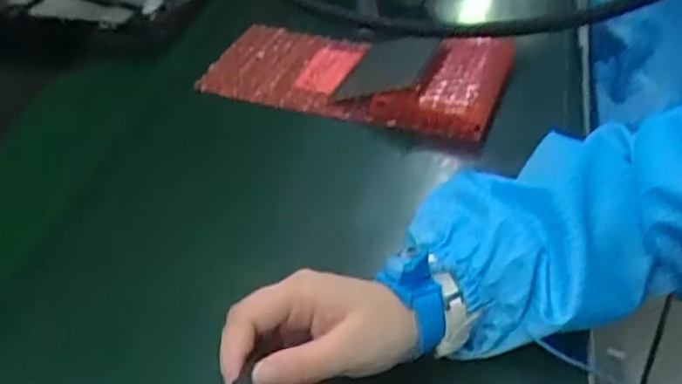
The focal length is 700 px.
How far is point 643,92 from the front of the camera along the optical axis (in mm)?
824

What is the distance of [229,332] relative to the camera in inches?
12.84

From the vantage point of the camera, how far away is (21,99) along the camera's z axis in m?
0.83

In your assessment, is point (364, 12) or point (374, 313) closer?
point (374, 313)

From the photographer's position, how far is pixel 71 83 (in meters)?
0.80

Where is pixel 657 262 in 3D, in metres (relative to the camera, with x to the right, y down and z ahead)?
(0.191, 0.043, 0.422)

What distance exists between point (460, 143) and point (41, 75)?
0.49 m

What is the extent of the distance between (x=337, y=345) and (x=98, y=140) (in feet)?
2.07

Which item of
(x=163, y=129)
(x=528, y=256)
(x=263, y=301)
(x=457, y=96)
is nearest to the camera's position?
(x=263, y=301)

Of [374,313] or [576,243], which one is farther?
[576,243]

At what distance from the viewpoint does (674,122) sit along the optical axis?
0.41m

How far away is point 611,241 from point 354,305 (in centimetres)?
16.4

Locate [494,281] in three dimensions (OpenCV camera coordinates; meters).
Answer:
(0.085, 0.049, 0.385)

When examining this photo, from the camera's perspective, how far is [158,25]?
72.2 cm

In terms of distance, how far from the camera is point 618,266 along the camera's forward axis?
1.342 ft

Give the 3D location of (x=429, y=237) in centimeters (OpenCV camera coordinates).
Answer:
(5.4, 2.8, 42.5)

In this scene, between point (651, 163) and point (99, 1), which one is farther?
point (99, 1)

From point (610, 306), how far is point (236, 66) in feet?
1.32

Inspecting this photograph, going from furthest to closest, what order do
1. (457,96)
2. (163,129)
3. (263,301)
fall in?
(163,129)
(457,96)
(263,301)

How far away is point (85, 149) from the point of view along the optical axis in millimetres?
886

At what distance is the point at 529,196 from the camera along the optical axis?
0.41 meters

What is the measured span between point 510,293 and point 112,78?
0.57m

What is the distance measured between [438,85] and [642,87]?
37.8 cm
